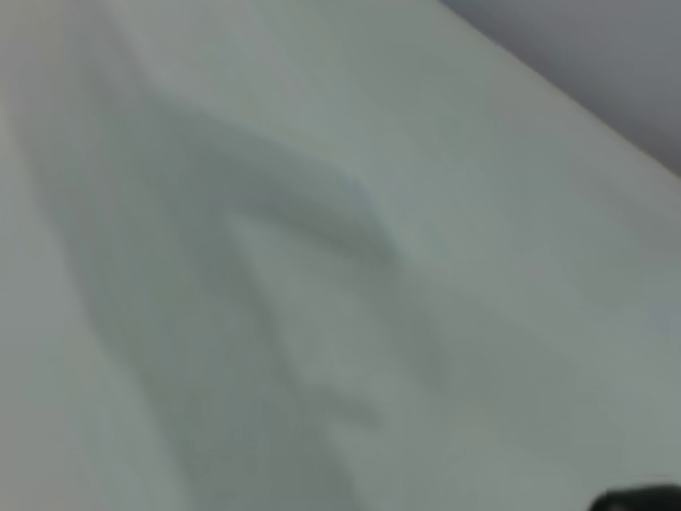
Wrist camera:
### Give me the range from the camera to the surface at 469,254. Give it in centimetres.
50.1

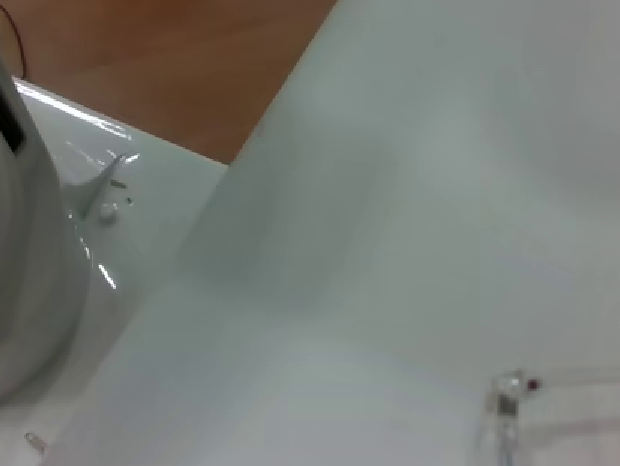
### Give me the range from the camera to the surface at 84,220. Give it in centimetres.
76.5

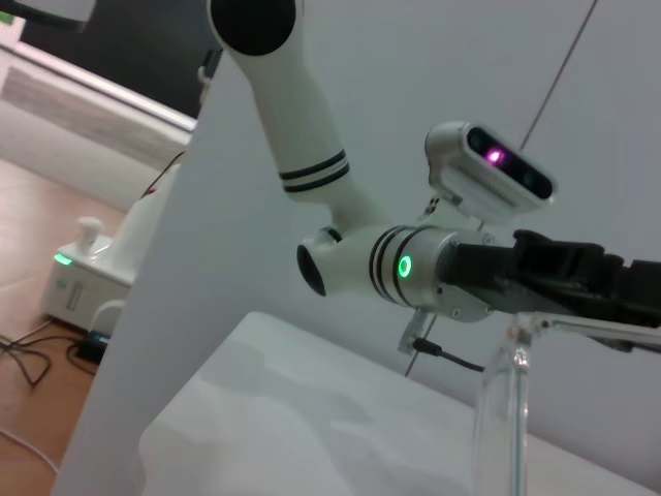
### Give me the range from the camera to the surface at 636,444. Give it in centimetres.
79.6

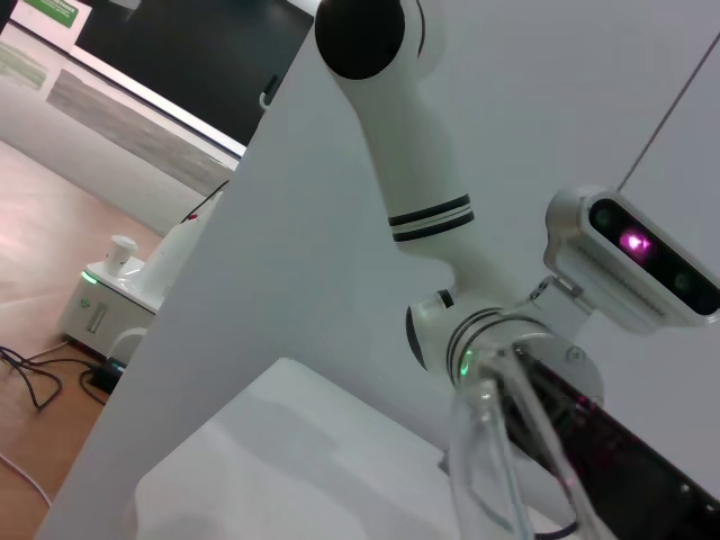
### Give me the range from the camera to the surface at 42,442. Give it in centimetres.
159.2

